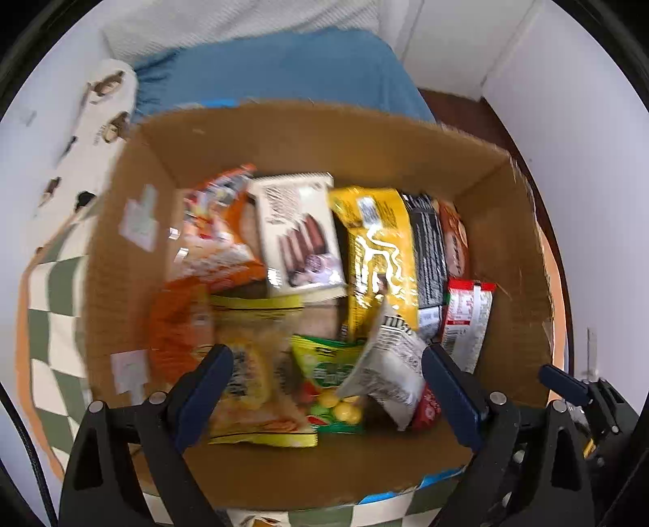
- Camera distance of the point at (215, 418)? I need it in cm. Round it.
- 16 centimetres
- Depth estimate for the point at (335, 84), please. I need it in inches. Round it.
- 27 inches
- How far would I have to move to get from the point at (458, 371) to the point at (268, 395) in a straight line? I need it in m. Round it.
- 0.13 metres
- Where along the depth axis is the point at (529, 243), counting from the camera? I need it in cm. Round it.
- 17 centimetres
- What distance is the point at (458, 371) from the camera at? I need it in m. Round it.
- 0.08 metres
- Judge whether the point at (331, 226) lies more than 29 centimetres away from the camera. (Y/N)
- N
